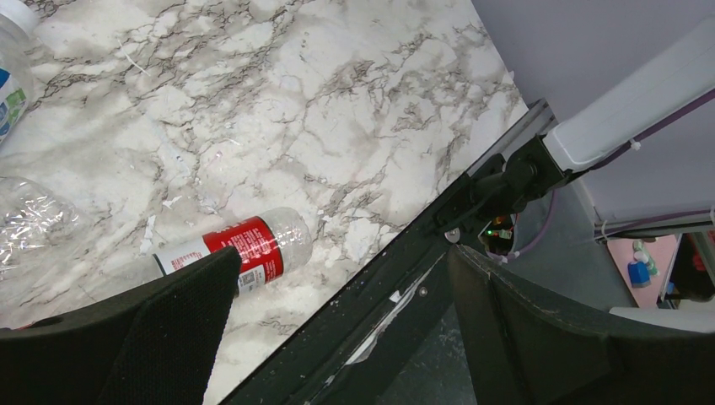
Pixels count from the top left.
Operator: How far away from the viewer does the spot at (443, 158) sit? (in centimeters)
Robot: 54.6 cm
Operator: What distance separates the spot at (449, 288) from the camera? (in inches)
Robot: 19.7 in
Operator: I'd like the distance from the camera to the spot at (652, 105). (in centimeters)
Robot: 34.8 cm
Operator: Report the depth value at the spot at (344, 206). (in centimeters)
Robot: 43.8 cm
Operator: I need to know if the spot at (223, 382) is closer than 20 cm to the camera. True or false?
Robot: False
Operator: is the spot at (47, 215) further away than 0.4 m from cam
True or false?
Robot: False
